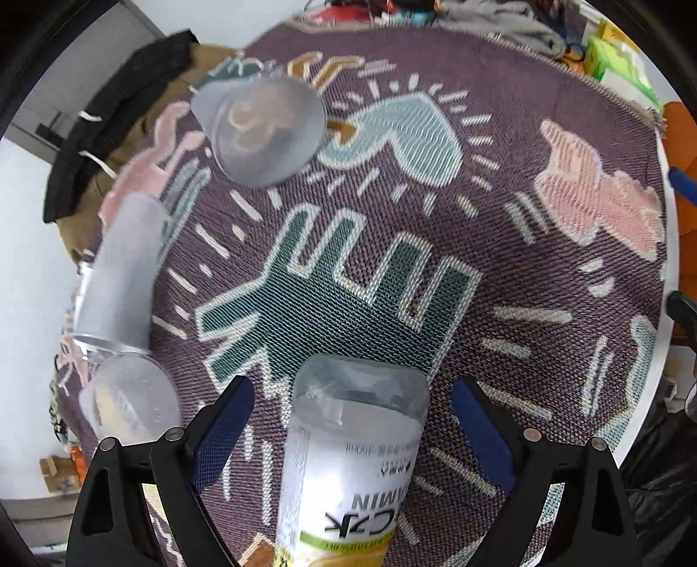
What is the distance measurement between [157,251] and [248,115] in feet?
0.560

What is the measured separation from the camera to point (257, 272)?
185mm

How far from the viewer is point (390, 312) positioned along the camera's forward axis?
0.155 metres

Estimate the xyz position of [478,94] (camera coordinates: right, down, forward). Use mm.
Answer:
(114, -186, 164)

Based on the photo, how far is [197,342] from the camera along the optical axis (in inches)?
7.44

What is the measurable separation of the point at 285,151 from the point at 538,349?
0.219 metres

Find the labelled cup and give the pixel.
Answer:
(353, 458)

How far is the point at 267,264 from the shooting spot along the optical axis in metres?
0.184

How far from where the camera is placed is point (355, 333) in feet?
0.520

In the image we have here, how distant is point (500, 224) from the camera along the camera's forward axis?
5.67 inches

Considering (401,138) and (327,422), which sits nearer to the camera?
(327,422)

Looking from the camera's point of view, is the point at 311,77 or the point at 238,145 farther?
the point at 311,77

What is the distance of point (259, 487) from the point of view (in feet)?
0.505

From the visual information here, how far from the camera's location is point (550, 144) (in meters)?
0.141

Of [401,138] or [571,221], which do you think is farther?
[401,138]

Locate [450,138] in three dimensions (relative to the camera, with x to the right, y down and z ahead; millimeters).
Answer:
(75, -124, 165)

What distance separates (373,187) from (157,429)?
248 mm

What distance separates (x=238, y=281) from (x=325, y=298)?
73 millimetres
